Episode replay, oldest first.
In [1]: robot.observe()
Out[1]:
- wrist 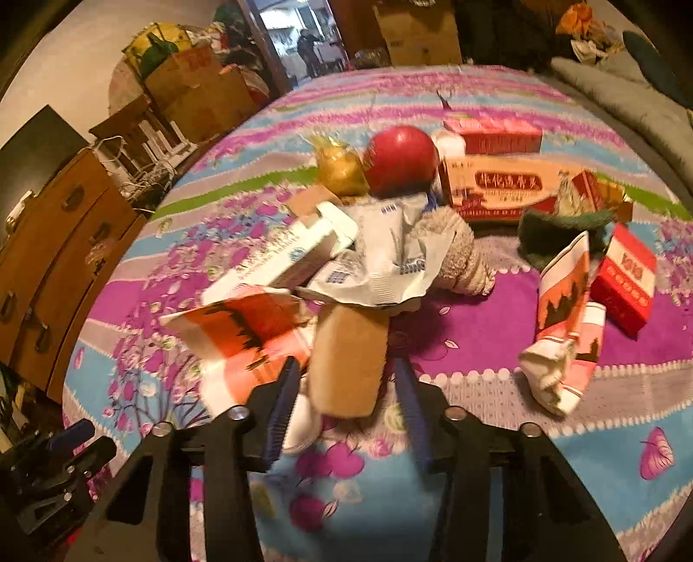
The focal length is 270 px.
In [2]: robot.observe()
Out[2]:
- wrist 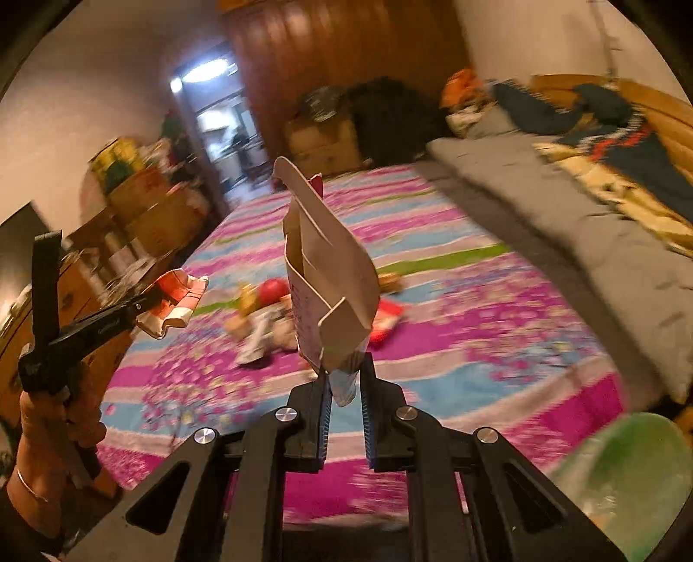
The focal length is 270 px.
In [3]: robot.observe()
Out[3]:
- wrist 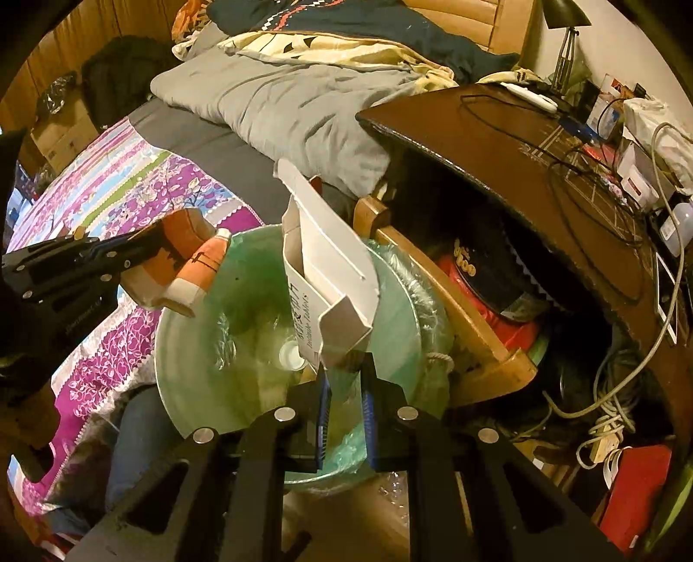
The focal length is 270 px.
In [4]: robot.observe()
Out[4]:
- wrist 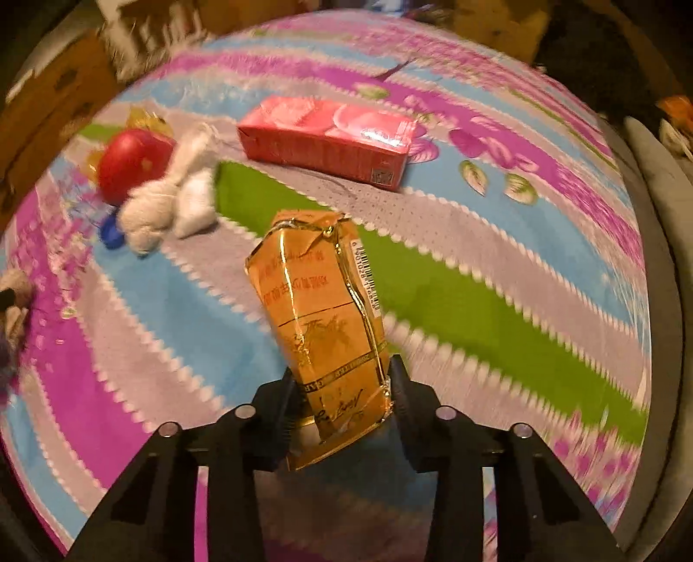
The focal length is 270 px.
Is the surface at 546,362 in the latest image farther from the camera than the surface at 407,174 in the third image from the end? no
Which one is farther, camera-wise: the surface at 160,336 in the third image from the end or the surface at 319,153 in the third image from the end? surface at 319,153 in the third image from the end
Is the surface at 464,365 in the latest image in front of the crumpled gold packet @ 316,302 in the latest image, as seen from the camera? no
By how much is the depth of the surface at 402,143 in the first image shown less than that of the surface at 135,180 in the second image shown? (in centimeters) 98.8
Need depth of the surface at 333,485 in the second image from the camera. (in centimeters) 25.6
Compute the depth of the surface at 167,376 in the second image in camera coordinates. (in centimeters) 44.8
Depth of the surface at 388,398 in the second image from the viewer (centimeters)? 8.7
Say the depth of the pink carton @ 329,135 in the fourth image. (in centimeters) 14.7
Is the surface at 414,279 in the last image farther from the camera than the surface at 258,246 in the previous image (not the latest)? no
